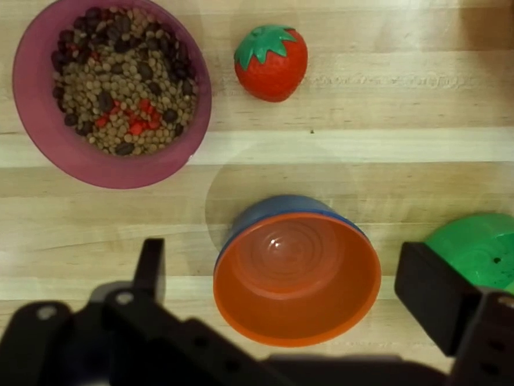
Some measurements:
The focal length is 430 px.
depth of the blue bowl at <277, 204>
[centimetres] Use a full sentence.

Along the camera's viewing axis, the blue bowl at <277, 204> is 31.0cm out.

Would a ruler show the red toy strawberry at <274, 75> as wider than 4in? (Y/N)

N.

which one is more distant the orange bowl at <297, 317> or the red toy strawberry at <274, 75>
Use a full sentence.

Measured from the camera, the farther of the orange bowl at <297, 317> and the red toy strawberry at <274, 75> is the orange bowl.

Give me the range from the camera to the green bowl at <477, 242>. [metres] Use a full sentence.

The range from the camera to the green bowl at <477, 242> is 0.309m.

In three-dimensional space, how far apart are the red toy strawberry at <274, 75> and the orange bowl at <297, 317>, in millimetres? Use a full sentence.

The straight-line distance between the red toy strawberry at <274, 75> and the orange bowl at <297, 317> is 194mm.

